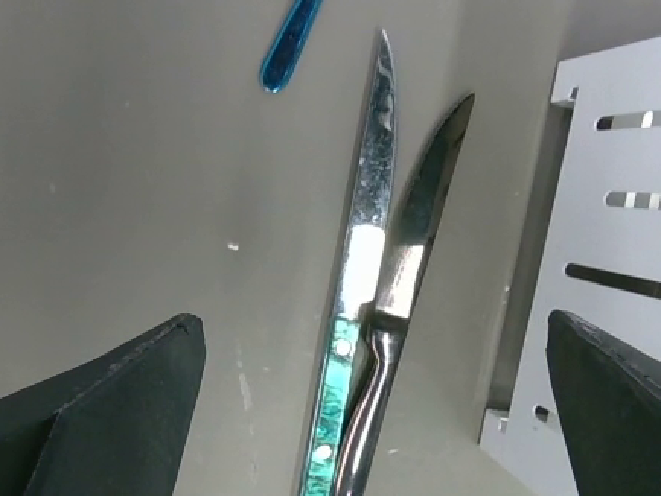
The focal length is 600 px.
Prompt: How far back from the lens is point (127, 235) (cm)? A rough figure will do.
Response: 23

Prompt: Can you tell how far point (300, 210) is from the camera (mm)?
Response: 245

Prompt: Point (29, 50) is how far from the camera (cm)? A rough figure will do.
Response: 21

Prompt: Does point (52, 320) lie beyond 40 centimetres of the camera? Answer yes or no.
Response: no

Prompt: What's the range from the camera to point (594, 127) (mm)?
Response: 236

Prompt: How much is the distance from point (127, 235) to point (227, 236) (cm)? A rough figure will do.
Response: 4

